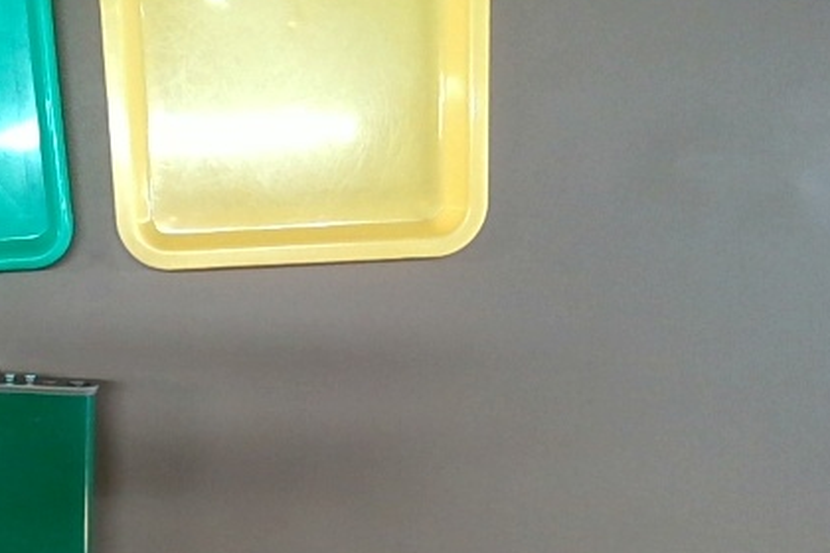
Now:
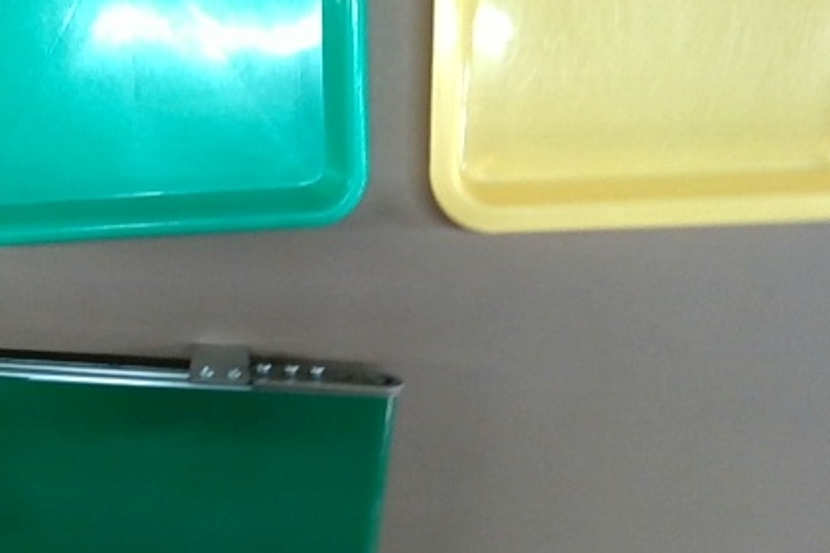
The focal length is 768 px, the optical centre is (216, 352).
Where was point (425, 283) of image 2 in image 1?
[134, 314]
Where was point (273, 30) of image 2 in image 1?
[2, 123]
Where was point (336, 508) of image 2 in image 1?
[53, 490]
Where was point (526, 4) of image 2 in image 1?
[187, 103]
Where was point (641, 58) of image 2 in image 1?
[276, 141]
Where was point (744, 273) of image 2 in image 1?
[378, 302]
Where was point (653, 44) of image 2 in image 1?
[283, 131]
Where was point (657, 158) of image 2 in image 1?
[299, 215]
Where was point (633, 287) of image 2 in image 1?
[295, 314]
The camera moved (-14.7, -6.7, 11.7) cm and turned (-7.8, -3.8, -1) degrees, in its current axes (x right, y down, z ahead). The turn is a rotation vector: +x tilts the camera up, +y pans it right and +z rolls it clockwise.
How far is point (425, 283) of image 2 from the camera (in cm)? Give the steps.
Match in image 1: (134, 314)
Lens distortion: small
Corrected for the turn = (134, 314) rotated by (7.8, 3.8, 1) degrees = (186, 207)
Parallax in x = 186 - 425 = -239 px
Pixels from centre = 186 - 216 = -30 px
Depth = (focal length · move right - pixels from centre · move ahead) / parallax = (768 · (-14.7) - (-30) · 11.7) / (-239) = (-11289.6 - (-351)) / (-239) = -10938.6 / (-239) = 45.8 cm
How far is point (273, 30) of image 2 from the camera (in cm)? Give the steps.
Match in image 1: (2, 123)
Lens distortion: small
Corrected for the turn = (2, 123) rotated by (7.8, 3.8, 1) degrees = (52, 5)
Parallax in x = 52 - 273 = -221 px
Pixels from centre = 52 - 216 = -164 px
Depth = (focal length · move right - pixels from centre · move ahead) / parallax = (768 · (-14.7) - (-164) · 11.7) / (-221) = (-11289.6 - (-1918.8)) / (-221) = -9370.8 / (-221) = 42.4 cm
